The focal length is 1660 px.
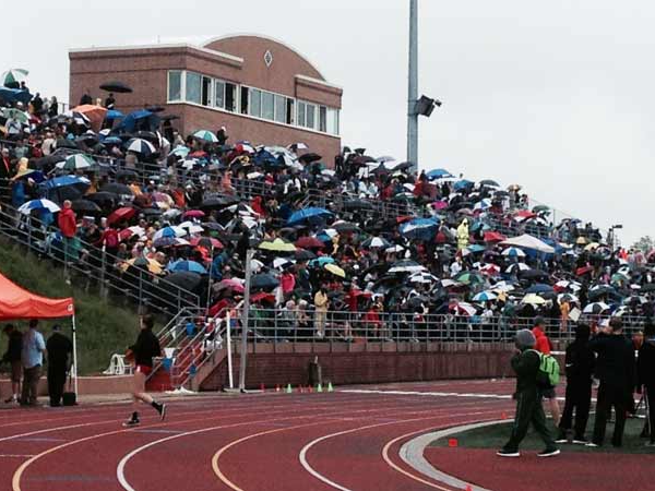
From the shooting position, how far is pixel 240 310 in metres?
40.7

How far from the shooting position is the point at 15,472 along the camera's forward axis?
18.0 metres

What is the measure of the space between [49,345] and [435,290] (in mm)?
22286

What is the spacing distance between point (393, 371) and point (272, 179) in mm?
10439

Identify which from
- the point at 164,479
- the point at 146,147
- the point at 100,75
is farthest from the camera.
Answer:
the point at 100,75

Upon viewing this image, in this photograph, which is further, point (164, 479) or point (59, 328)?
point (59, 328)

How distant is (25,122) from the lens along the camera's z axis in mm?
46555

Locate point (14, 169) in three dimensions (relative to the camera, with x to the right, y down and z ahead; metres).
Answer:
(-7.95, -1.93, 42.14)

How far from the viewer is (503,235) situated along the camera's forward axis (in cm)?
6500

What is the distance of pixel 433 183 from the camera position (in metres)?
66.1

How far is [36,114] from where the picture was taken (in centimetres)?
4921

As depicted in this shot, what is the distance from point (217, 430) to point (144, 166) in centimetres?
2492

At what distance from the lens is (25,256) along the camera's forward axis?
41.2m

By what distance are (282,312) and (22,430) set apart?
1840cm

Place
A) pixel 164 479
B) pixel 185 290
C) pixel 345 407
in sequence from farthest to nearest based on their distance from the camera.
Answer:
pixel 185 290, pixel 345 407, pixel 164 479

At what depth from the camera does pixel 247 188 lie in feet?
176

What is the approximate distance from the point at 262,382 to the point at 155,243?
14.5ft

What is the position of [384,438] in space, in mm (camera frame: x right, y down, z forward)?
(846, 2845, 24430)

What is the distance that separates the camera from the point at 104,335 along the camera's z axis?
39617 millimetres

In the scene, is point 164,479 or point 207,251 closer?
point 164,479

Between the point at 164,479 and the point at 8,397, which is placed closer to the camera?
the point at 164,479

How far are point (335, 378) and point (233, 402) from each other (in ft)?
35.5

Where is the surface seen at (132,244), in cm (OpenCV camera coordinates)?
(-498, -1, 4240)
